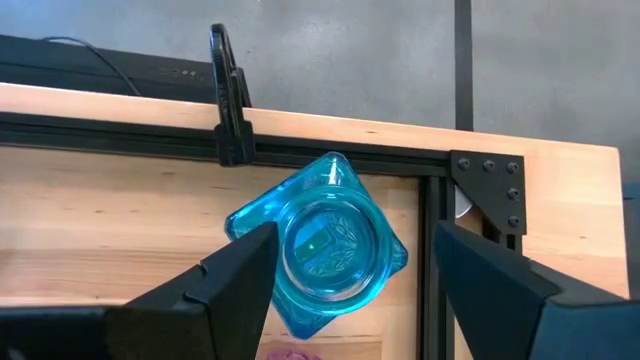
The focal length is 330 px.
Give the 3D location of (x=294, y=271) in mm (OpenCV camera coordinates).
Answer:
(-12, 35, 124)

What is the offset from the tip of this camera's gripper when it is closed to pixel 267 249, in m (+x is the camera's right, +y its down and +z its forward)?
(-0.027, 0.001, -0.019)

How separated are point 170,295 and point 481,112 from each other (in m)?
1.381

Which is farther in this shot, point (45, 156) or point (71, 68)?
point (71, 68)

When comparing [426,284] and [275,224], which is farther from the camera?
[426,284]

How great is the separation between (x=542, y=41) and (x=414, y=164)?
149.9cm

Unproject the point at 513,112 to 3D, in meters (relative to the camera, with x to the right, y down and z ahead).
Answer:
(0.741, -0.268, 1.274)

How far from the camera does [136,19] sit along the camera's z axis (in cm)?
109.3

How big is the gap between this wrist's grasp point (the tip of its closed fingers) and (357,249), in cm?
1.9

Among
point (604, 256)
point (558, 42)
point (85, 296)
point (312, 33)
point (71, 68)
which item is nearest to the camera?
point (85, 296)

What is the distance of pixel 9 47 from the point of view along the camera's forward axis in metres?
0.523

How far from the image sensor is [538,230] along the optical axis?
26.6 centimetres

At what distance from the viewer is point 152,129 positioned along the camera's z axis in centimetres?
21.7

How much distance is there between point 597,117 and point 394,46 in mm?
897

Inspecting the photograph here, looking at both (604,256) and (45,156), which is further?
(604,256)

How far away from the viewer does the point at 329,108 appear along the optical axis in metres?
1.172

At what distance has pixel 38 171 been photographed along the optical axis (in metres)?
0.218

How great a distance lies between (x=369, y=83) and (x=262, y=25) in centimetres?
44.1

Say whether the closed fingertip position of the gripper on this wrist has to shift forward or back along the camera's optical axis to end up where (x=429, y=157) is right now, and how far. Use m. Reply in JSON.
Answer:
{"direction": "forward", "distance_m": 0.131}

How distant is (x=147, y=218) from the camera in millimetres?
225

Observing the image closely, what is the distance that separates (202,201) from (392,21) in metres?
1.250

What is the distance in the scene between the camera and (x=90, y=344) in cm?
3.6

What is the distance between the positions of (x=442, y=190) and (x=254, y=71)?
1.042 m

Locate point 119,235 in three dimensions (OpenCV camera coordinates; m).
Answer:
(-0.141, 0.038, 0.221)

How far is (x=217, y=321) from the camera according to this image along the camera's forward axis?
0.202ft

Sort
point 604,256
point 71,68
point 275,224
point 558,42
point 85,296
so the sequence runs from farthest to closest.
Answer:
point 558,42 > point 71,68 > point 604,256 > point 85,296 > point 275,224

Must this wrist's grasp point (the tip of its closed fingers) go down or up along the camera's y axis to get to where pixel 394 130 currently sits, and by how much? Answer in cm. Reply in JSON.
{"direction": "up", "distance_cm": 5.8}
